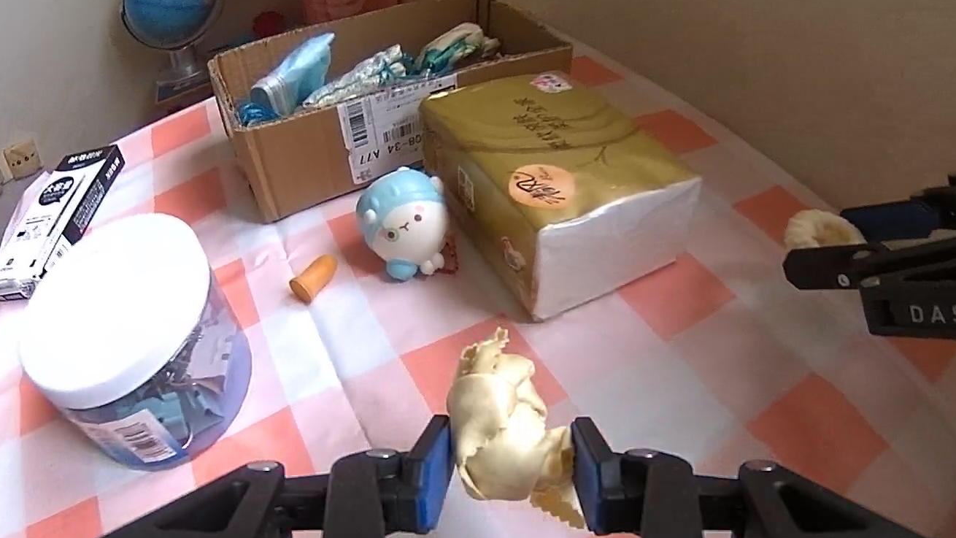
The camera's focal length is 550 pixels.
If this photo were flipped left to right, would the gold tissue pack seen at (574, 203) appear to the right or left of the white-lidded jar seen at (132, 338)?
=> left
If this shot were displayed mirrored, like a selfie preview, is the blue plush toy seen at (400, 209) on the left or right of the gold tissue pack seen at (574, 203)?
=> right
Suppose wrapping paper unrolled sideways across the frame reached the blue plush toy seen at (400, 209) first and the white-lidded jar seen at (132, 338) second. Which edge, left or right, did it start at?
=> right
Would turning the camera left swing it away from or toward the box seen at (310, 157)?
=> toward
